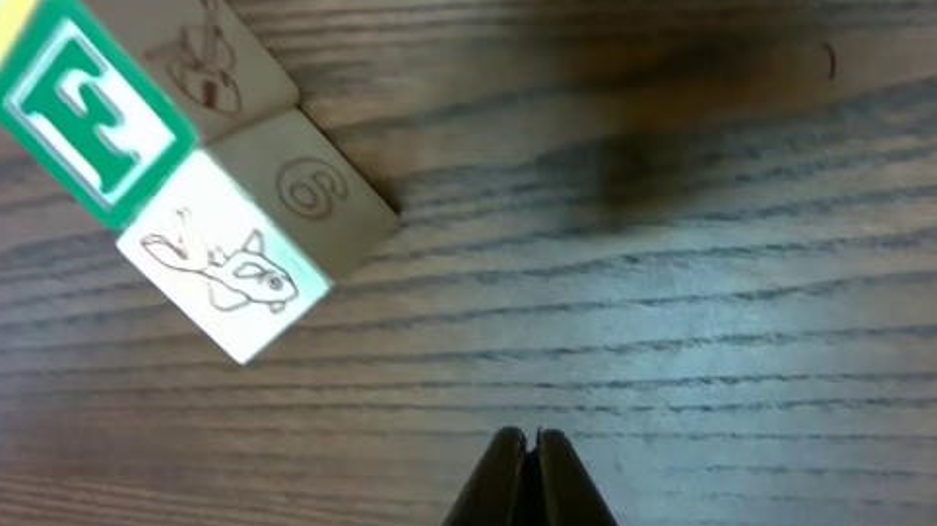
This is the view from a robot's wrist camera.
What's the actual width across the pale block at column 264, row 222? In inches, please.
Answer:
Maybe 1.4 in.
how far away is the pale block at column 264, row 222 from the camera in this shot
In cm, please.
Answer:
Around 9.4 cm.
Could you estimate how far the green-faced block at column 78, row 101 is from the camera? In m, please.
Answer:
It's about 0.093 m away.
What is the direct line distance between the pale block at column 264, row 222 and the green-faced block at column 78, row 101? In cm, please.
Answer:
They're about 3.3 cm apart.
